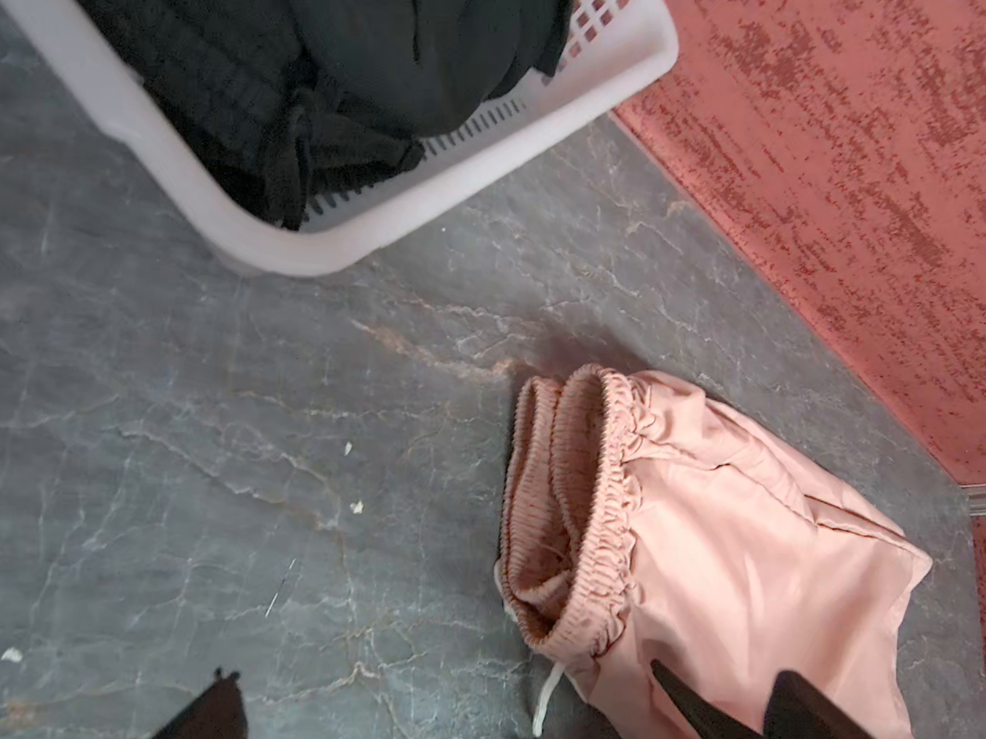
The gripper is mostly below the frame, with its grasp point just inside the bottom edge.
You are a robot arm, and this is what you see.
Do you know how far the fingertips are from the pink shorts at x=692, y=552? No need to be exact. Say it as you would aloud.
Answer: twenty-eight centimetres
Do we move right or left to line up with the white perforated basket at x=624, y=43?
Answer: right
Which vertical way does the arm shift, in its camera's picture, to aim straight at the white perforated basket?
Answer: up
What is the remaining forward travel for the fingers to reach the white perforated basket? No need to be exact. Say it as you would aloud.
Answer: thirty-seven centimetres
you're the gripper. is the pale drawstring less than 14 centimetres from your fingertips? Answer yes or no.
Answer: no
